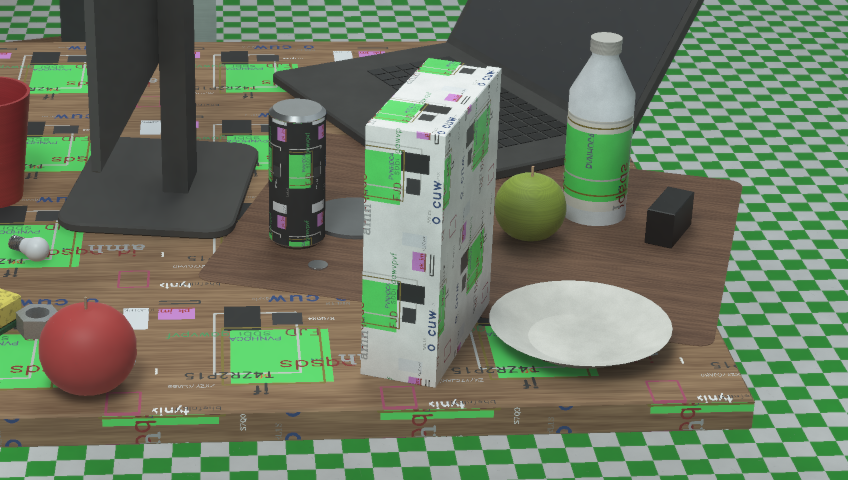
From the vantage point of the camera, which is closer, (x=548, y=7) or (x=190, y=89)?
(x=190, y=89)

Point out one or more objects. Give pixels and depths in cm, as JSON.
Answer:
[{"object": "plate", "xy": [580, 323], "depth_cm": 165.7}, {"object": "box", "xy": [428, 220], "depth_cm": 149.2}]

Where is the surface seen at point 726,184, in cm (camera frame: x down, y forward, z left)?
(-5.7, 195.4, -31.2)

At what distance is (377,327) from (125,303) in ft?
0.849

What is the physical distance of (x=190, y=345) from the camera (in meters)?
1.607

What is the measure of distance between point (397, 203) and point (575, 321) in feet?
0.809

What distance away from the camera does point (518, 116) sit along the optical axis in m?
2.072

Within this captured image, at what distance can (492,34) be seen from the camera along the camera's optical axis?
87.66 inches

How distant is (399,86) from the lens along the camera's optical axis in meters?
2.143

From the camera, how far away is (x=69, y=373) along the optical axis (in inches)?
58.61

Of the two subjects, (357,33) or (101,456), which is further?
(357,33)

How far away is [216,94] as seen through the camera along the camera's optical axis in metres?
2.140

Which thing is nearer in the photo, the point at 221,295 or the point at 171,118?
the point at 221,295

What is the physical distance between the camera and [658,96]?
4015 mm

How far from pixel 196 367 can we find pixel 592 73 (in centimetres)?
49.3

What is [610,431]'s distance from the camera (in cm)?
155.4

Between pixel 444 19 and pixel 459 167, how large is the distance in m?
2.947

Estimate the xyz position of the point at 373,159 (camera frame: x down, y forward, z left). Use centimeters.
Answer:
(-6.3, 148.5, 4.0)
